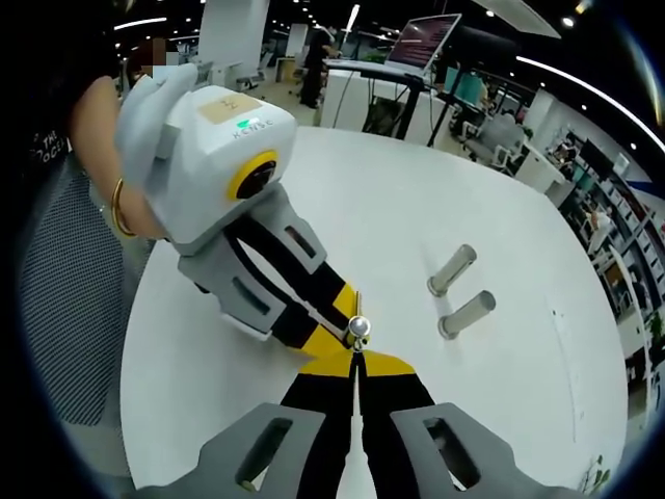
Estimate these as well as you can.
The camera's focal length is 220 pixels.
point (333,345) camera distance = 12.8 cm
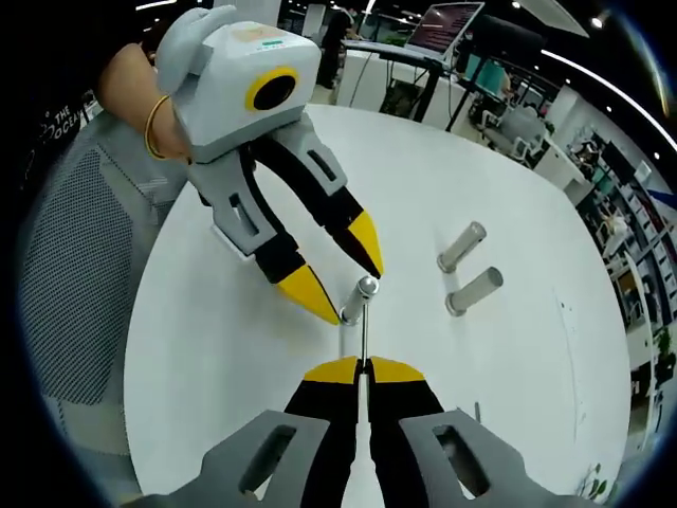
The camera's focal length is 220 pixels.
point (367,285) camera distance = 13.1 cm
